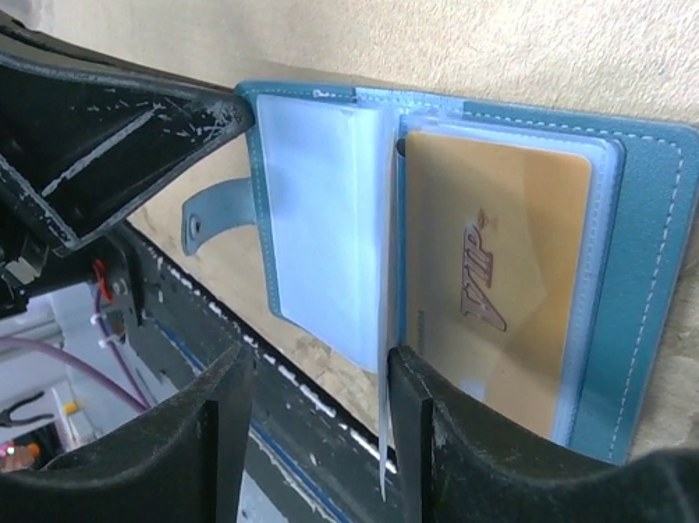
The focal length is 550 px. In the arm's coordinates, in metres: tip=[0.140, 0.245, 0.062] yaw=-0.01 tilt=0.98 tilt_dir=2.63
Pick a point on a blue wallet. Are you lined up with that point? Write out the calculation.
Blue wallet: pixel (322, 192)
Where the gripper would land if lowered straight down: (404, 318)
Error right in the picture ≈ -0.050 m
Error up in the picture ≈ 0.026 m
Picture right, in the arm's axes = (cos(yaw), sin(yaw)) = (cos(-0.01), sin(-0.01)) = (1.000, -0.010)
Picture up, in the arm's axes = (-sin(yaw), cos(yaw)) = (0.010, 1.000)
Move = error right × picture right + error up × picture up = -0.050 × (1.000, -0.010) + 0.026 × (0.010, 1.000) = (-0.050, 0.026) m
Target = tip + move = (0.140, 0.245) + (-0.050, 0.026) = (0.090, 0.271) m
Length of the move = √((-0.050)² + 0.026²) = 0.056 m
Lined up (within 0.02 m)? 0.056 ≥ 0.02, so no
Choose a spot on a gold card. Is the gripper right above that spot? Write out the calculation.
Gold card: pixel (496, 212)
Where the gripper would land if lowered straight down: (404, 318)
Error right in the picture ≈ 0.021 m
Error up in the picture ≈ 0.037 m
Picture right, in the arm's axes = (cos(yaw), sin(yaw)) = (cos(-0.01), sin(-0.01)) = (1.000, -0.010)
Picture up, in the arm's axes = (-sin(yaw), cos(yaw)) = (0.010, 1.000)
Move = error right × picture right + error up × picture up = 0.021 × (1.000, -0.010) + 0.037 × (0.010, 1.000) = (0.021, 0.037) m
Target = tip + move = (0.140, 0.245) + (0.021, 0.037) = (0.161, 0.282) m
Length of the move = √(0.021² + 0.037²) = 0.043 m
Lined up (within 0.02 m)? 0.043 ≥ 0.02, so no
